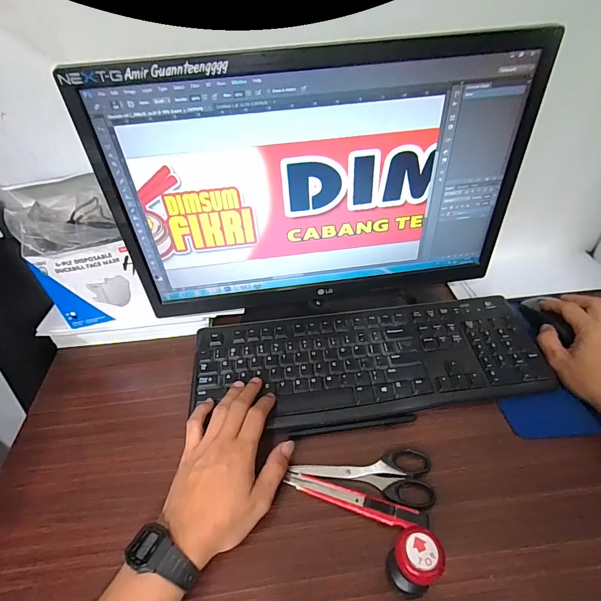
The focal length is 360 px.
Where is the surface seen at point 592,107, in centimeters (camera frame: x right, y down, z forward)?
(39.7, -26.3, 48.6)

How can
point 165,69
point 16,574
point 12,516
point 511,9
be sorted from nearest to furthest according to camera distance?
point 165,69 < point 16,574 < point 12,516 < point 511,9

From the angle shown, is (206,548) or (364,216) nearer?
(206,548)

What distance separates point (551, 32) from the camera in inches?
12.35

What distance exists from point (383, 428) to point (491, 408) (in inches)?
5.23

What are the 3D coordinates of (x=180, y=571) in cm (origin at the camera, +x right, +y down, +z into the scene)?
(-9.8, 22.1, 29.1)

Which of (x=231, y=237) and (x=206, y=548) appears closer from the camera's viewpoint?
(x=206, y=548)

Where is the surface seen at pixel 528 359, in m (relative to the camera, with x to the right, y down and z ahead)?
(0.284, 0.074, 0.444)

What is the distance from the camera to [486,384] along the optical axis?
430 millimetres

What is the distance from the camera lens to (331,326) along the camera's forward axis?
19.35 inches

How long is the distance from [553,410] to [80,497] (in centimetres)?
53.0

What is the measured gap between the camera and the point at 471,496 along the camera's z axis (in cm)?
36.3

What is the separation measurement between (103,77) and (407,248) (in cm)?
35.1

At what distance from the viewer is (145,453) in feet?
1.35

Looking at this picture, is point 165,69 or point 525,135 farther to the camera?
point 525,135

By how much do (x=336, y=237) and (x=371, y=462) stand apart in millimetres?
252

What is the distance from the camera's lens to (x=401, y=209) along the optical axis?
40.5 cm

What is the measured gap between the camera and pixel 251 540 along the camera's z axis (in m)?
0.34

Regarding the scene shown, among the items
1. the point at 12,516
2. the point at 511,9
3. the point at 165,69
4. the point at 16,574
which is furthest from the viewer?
the point at 511,9

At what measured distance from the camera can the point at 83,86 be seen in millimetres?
296

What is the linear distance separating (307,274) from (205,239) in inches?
5.10

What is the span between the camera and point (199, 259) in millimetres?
416

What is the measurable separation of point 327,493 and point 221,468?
0.11 meters
